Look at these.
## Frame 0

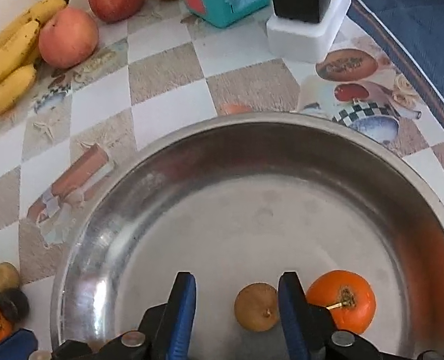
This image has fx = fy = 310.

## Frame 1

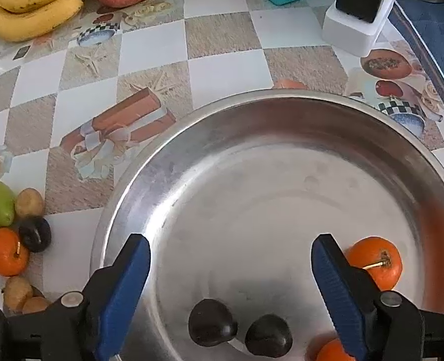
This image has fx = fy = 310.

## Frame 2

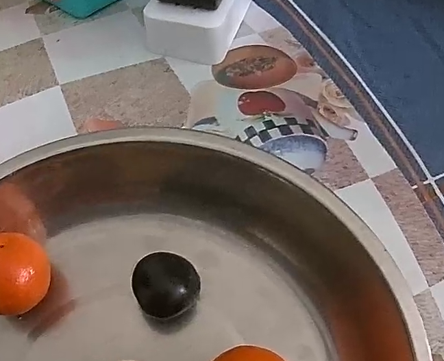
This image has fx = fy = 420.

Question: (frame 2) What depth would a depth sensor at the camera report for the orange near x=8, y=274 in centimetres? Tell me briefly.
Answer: About 14.4 cm.

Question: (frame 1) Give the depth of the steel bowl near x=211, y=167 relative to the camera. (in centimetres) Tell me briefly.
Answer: Somewhere near 20.8 cm.

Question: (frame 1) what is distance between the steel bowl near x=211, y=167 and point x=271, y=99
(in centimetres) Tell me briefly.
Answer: Just about 6.2 cm.

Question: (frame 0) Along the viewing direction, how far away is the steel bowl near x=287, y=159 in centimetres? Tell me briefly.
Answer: I'd say 18.5 cm.

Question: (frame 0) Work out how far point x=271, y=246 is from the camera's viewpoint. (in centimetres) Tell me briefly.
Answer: The camera is 17.6 cm from point x=271, y=246.

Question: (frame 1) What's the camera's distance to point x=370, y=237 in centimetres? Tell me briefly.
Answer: 16.2 cm from the camera.

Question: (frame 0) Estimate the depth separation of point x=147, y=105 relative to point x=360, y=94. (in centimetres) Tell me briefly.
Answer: 4.1 cm behind.

